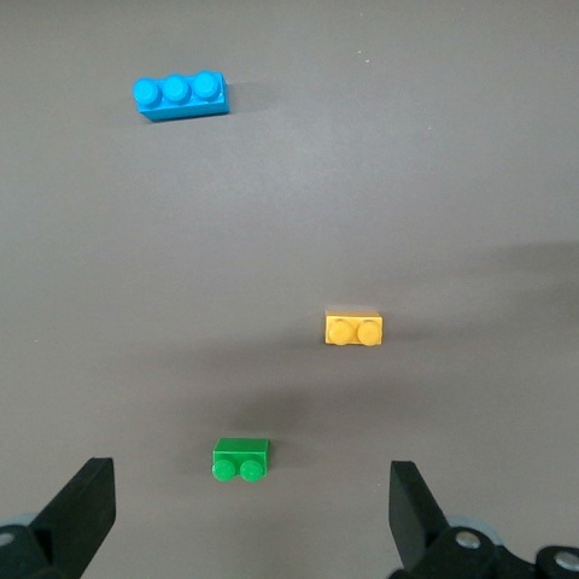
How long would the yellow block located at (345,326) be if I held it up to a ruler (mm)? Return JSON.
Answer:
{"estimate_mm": 60}
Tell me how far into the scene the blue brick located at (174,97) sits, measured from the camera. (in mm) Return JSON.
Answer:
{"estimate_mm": 481}
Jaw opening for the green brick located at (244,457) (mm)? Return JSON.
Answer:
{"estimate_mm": 65}
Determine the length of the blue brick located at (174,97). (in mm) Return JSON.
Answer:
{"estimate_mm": 96}
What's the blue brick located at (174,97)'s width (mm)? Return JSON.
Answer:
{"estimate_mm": 46}
